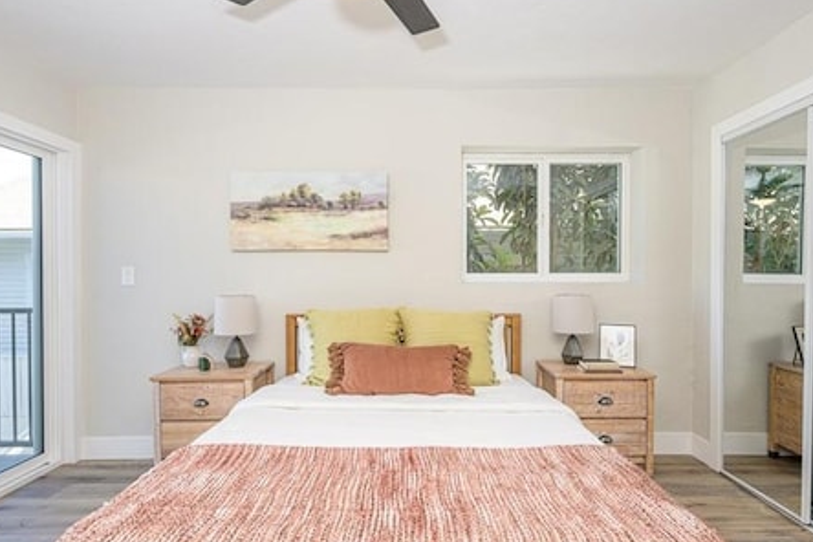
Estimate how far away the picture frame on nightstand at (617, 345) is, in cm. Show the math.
Edges: (621, 323), (621, 367)
True size ≈ 28.3 cm
Apparent size = 367 - 323 = 44 px
Focal length ≈ 550 px
Depth = focal length · true size / apparent size = 550 · 28.3 / 44 = 353.8 cm
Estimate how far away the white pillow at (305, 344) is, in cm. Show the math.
Edges: (304, 315), (304, 380)
True size ≈ 38.7 cm
Apparent size = 380 - 315 = 65 px
Depth = focal length · true size / apparent size = 550 · 38.7 / 65 = 327.5 cm
